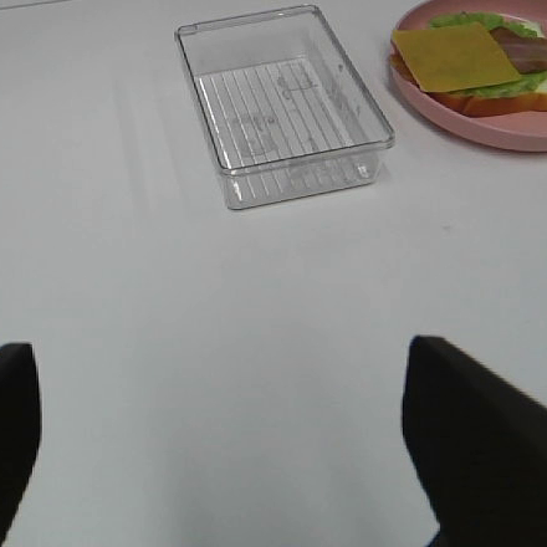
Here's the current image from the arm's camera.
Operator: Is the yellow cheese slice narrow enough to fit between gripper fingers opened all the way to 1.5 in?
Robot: No.
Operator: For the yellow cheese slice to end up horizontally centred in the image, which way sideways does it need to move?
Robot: Left.
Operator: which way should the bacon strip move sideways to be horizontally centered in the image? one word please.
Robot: Left.
